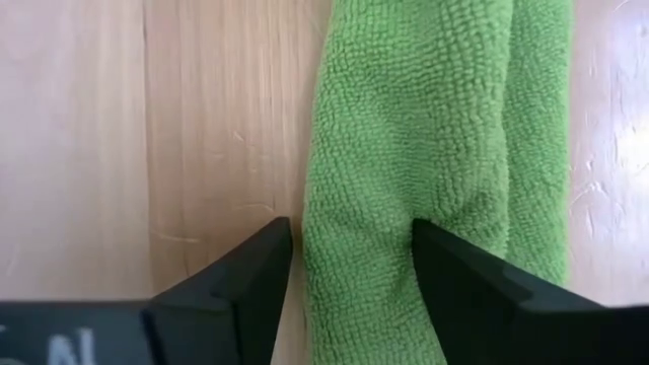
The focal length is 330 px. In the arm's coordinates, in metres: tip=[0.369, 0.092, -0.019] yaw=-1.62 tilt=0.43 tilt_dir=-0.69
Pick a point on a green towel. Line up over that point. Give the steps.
Green towel: at (440, 142)
Going straight down, the gripper lands at: (358, 239)
Offset right in the picture ~ 0.020 m
Offset up in the picture ~ 0.031 m
Picture right, in the arm's axes = (cos(yaw), sin(yaw)) = (cos(-1.62), sin(-1.62)) = (-0.049, -0.999)
Picture up, in the arm's axes = (-sin(yaw), cos(yaw)) = (0.999, -0.049)
Move = offset right * picture right + offset up * picture up = 0.020 * (-0.049, -0.999) + 0.031 * (0.999, -0.049) = (0.030, -0.021) m
Goal = tip + move = (0.369, 0.092) + (0.030, -0.021) = (0.399, 0.071) m
Length of the move = sqrt(0.030**2 + (-0.021)**2) = 0.037 m
Lined up before moving (within 0.02 m)? 0.037 >= 0.02, so no
